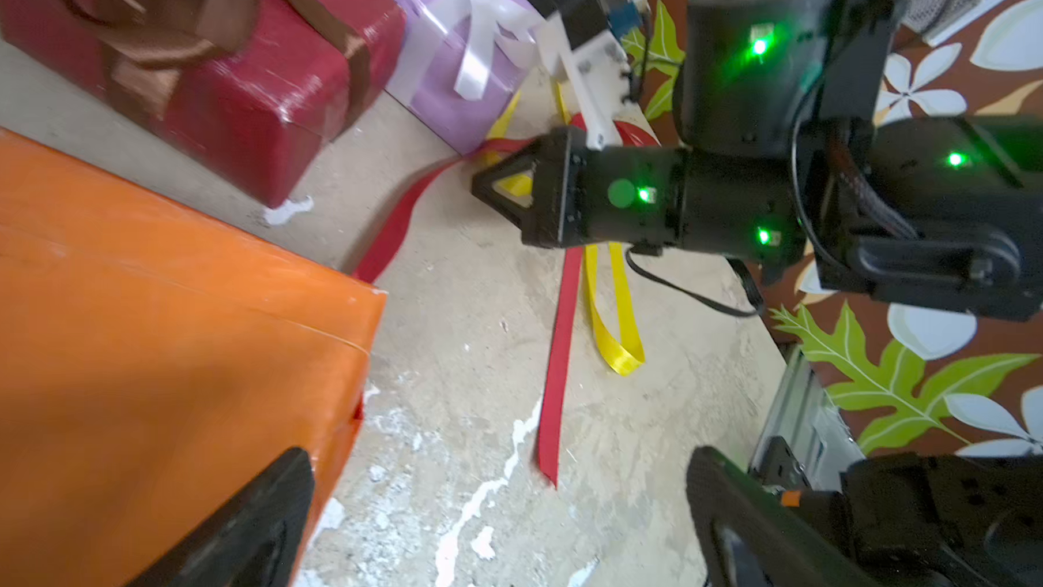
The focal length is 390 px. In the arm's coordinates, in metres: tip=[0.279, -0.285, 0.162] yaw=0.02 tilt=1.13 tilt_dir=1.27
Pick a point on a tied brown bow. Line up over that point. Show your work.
Tied brown bow: at (176, 0)
Where the gripper would land: (345, 491)
Error right in the picture ≈ -0.130 m
Error up in the picture ≈ 0.168 m
Picture right, in the arm's axes = (cos(yaw), sin(yaw)) = (cos(0.02), sin(0.02)) = (1.000, 0.020)
Picture up, in the arm's axes = (-sin(yaw), cos(yaw)) = (-0.020, 1.000)
Move = error right * picture right + error up * picture up = -0.130 * (1.000, 0.020) + 0.168 * (-0.020, 1.000) = (-0.133, 0.165) m
New position = tip + move = (0.279, -0.285) + (-0.133, 0.165) = (0.146, -0.120) m
Distance to move = sqrt((-0.133)^2 + 0.165^2) = 0.212 m
Lined up before moving (within 0.02 m)? 0.212 >= 0.02, so no
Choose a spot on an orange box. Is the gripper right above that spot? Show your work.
Orange box: at (164, 351)
Where the gripper would land: (345, 491)
Error right in the picture ≈ -0.083 m
Error up in the picture ≈ 0.032 m
Picture right, in the arm's axes = (cos(yaw), sin(yaw)) = (cos(0.02), sin(0.02)) = (1.000, 0.020)
Picture up, in the arm's axes = (-sin(yaw), cos(yaw)) = (-0.020, 1.000)
Move = error right * picture right + error up * picture up = -0.083 * (1.000, 0.020) + 0.032 * (-0.020, 1.000) = (-0.084, 0.030) m
New position = tip + move = (0.279, -0.285) + (-0.084, 0.030) = (0.195, -0.255) m
Distance to move = sqrt((-0.084)^2 + 0.030^2) = 0.089 m
Lined up (within 0.02 m)? 0.089 >= 0.02, so no
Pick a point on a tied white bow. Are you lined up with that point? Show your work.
Tied white bow: at (475, 0)
Where the gripper would land: (345, 491)
Error right in the picture ≈ 0.007 m
Error up in the picture ≈ 0.295 m
Picture right, in the arm's axes = (cos(yaw), sin(yaw)) = (cos(0.02), sin(0.02)) = (1.000, 0.020)
Picture up, in the arm's axes = (-sin(yaw), cos(yaw)) = (-0.020, 1.000)
Move = error right * picture right + error up * picture up = 0.007 * (1.000, 0.020) + 0.295 * (-0.020, 1.000) = (0.001, 0.295) m
New position = tip + move = (0.279, -0.285) + (0.001, 0.295) = (0.280, 0.010) m
Distance to move = sqrt(0.001^2 + 0.295^2) = 0.295 m
Lined up (within 0.02 m)? 0.295 >= 0.02, so no
